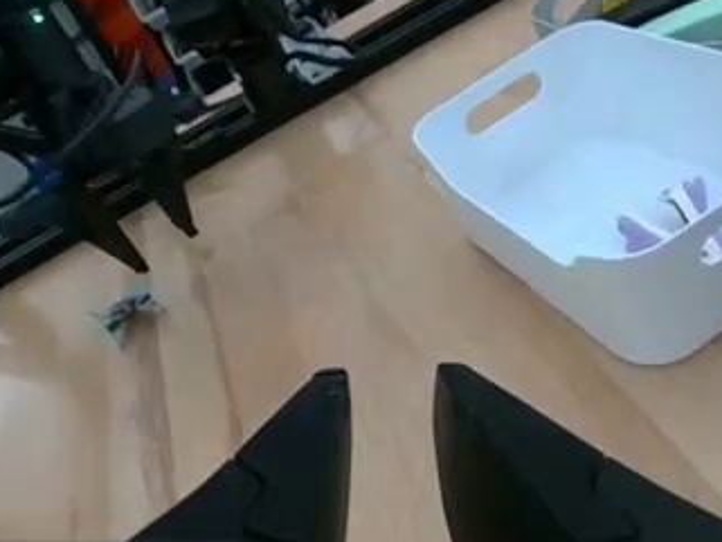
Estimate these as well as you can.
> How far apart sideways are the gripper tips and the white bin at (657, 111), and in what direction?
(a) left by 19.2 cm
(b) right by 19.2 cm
(b)
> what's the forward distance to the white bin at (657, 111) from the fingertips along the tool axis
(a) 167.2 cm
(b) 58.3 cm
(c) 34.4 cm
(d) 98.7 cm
(c)
